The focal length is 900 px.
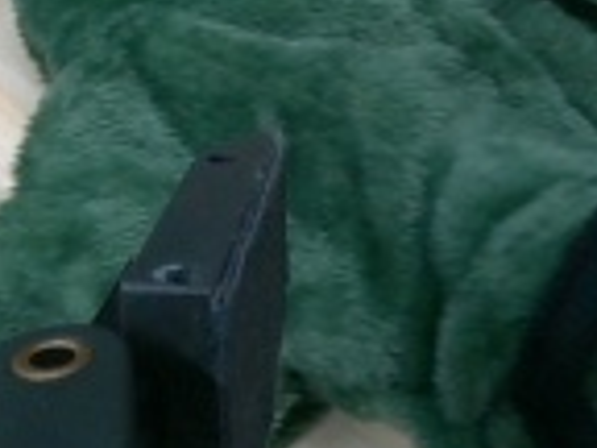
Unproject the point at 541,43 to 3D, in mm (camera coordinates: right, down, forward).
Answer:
(55, -40, 196)

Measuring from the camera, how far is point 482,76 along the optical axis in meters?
0.17

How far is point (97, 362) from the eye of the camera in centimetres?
6.9

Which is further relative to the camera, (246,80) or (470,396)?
(246,80)

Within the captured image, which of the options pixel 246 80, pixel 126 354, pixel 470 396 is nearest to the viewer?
pixel 126 354

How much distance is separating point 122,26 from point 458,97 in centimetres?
7.3

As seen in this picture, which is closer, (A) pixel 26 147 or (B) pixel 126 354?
(B) pixel 126 354

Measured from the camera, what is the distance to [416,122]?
0.15m

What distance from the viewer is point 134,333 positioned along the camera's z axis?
0.07 meters

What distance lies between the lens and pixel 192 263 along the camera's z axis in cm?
7.5

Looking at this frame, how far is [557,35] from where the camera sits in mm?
196

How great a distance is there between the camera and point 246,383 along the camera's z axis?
0.08 m

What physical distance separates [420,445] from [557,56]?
91 mm

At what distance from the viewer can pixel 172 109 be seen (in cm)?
17.6

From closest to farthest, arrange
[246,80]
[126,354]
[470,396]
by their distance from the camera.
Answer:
1. [126,354]
2. [470,396]
3. [246,80]

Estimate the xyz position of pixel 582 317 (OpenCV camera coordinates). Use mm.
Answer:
(44, 14, 136)

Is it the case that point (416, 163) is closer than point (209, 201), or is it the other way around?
point (209, 201)

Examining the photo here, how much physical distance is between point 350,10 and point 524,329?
0.248 ft

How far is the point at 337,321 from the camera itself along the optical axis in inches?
6.12

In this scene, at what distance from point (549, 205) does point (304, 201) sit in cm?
4.5

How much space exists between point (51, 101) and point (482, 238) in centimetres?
9.4

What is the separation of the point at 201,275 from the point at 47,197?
0.354 feet

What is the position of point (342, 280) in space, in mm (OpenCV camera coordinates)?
(8, 9, 156)
